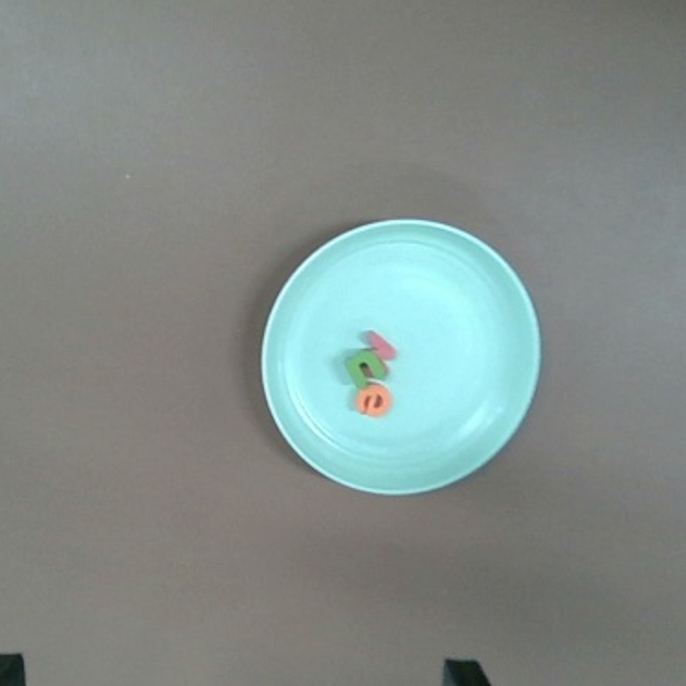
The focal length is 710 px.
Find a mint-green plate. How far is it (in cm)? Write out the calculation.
Pixel: (415, 281)
Edges: (263, 357), (540, 357)
Span in the image = 540 - 263 = 277 px
True span ≈ 19.7 cm
Depth = focal length × true span / span in the image = 710 × 19.7 / 277 = 50.5 cm
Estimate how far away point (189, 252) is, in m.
0.505
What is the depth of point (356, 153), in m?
0.492
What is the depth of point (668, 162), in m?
0.499
